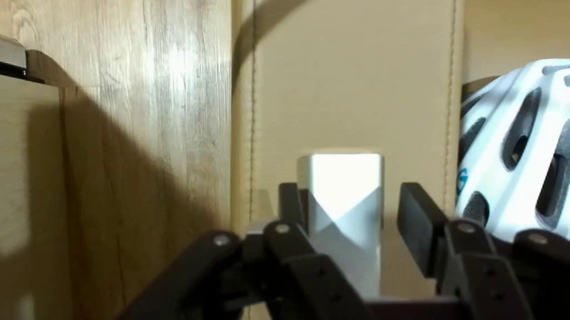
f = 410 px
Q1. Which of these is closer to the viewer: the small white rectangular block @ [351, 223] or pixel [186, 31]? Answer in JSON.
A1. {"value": "small white rectangular block @ [351, 223]"}

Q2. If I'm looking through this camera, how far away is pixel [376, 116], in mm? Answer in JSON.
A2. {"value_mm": 184}

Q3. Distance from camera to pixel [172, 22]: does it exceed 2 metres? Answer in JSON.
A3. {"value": false}

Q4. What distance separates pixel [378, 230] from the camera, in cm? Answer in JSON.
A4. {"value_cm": 17.0}

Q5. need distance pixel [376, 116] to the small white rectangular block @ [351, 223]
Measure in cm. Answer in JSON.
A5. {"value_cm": 5.0}

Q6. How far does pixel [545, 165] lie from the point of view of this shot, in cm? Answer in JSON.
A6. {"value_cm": 29.6}

